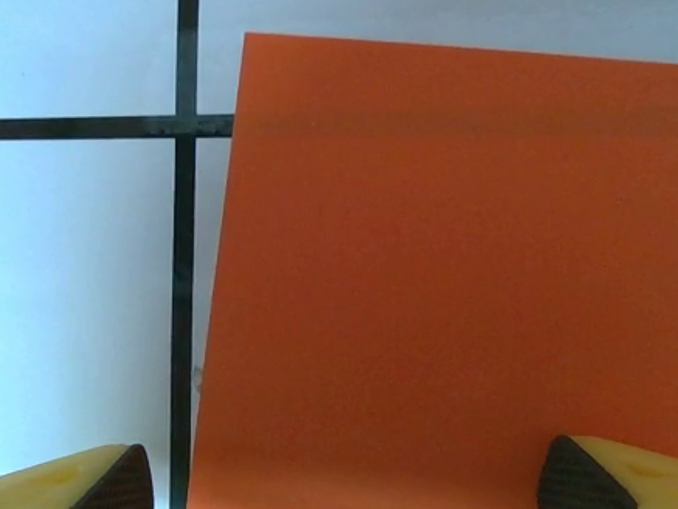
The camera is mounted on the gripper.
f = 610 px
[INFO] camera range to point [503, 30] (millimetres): 92
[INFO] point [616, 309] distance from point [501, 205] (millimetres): 23
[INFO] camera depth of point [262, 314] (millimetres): 102
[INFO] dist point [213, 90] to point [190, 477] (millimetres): 67
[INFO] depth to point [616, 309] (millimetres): 92
